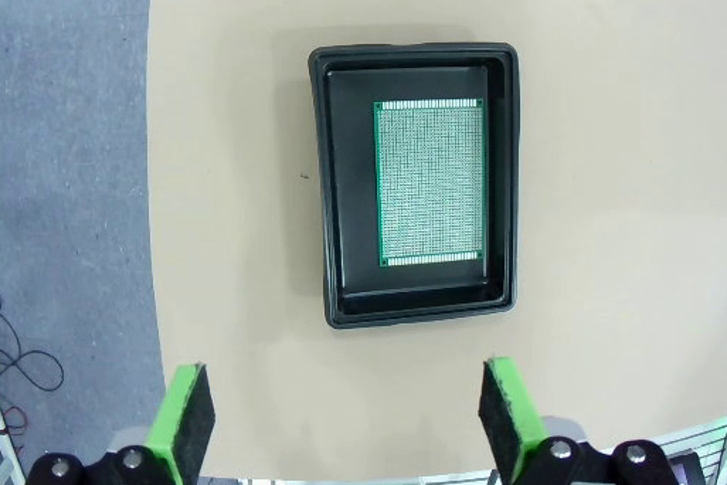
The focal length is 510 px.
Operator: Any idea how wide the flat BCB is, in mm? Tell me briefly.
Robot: The breadth of the flat BCB is about 78 millimetres.
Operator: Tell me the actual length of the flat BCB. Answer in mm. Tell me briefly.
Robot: From one end to the other, the flat BCB is roughly 119 millimetres.
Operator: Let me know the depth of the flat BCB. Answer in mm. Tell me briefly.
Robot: The range from the camera to the flat BCB is 360 millimetres.
